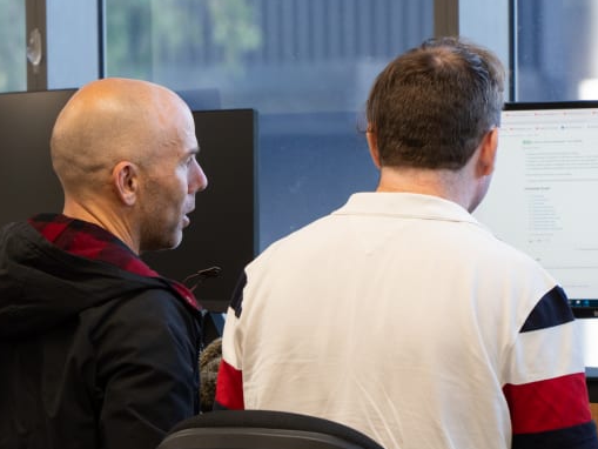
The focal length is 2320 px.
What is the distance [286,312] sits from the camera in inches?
115

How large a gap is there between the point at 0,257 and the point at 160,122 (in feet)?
1.70

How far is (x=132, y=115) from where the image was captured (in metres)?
3.69

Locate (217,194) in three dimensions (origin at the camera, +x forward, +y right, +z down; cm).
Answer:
(524, -18, -7)

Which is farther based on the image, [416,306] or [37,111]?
[37,111]

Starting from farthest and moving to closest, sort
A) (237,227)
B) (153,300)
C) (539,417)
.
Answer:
1. (237,227)
2. (153,300)
3. (539,417)

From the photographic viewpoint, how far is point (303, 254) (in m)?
2.96

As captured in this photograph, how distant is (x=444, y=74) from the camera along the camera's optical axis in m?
3.03

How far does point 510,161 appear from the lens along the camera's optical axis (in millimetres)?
4500

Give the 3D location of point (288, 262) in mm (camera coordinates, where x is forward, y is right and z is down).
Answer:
(2973, -14, 49)

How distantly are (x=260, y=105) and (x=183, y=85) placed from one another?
0.28 meters

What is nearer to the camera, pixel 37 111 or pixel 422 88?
pixel 422 88

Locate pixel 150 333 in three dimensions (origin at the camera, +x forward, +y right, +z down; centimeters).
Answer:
(320, -20, 15)

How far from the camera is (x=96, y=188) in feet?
12.0

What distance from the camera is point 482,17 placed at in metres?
5.63

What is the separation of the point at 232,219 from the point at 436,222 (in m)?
2.37

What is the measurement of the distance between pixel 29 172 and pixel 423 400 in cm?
299

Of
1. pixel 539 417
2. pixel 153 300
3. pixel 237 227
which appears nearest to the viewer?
pixel 539 417

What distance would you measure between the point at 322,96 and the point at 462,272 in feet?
11.2

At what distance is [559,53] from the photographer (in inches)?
221

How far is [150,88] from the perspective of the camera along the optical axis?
12.5 ft

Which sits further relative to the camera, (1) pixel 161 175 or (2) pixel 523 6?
(2) pixel 523 6

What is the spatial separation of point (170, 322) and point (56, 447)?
9.3 inches
